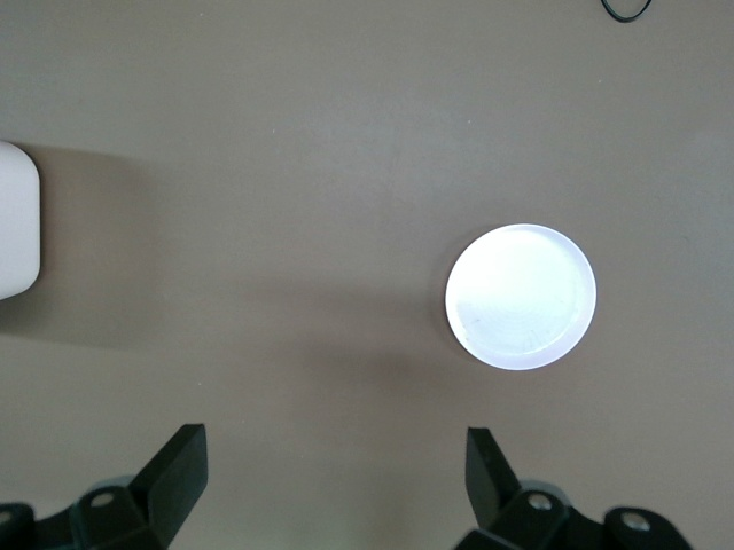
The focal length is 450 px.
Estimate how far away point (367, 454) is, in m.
0.607
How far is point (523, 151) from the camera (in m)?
0.541
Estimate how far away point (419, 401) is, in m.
0.593
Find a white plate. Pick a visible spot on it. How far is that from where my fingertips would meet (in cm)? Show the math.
Where the fingertips would meet: at (340, 438), depth ≈ 16.4 cm
White plate: at (522, 297), depth ≈ 56.4 cm
Forward = object depth - fingertip depth = 56.4 - 16.4 = 40.0 cm
Right of the fingertips ≈ 20.5 cm
Down from the fingertips ≈ -3.4 cm
Distance = sqrt(forward^2 + right^2 + down^2) = sqrt(40.0^2 + 20.5^2 + (-3.4)^2) = 45.1 cm
